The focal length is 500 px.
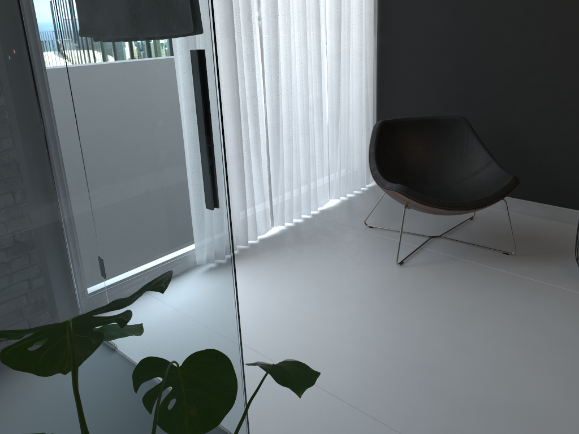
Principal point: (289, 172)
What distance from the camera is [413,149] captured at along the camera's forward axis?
3216 mm

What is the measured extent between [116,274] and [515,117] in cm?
287

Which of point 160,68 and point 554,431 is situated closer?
point 160,68

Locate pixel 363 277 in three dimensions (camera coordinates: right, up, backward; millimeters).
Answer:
(396, -558, -2661)

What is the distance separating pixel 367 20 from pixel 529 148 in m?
1.43

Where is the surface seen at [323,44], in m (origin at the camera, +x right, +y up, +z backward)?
(0.23, 0.86, -3.33)

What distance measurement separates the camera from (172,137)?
1.21 metres

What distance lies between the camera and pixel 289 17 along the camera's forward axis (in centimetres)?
299

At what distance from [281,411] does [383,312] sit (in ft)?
2.48

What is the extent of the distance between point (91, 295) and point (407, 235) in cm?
234

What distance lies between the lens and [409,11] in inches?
140

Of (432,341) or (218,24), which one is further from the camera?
(218,24)

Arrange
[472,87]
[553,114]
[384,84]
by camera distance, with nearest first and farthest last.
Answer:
[553,114] → [472,87] → [384,84]

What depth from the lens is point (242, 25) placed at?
2.79m

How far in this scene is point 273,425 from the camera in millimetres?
1719

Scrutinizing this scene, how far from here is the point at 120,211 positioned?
1.13 metres

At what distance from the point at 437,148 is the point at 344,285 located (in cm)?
117

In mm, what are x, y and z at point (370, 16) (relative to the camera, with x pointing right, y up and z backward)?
(585, 1135, -3624)

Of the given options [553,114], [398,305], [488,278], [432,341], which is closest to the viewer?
[432,341]

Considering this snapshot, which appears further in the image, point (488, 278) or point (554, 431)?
point (488, 278)

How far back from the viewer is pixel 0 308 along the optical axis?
3.20ft

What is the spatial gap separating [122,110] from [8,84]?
24 centimetres

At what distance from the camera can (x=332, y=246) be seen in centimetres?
303
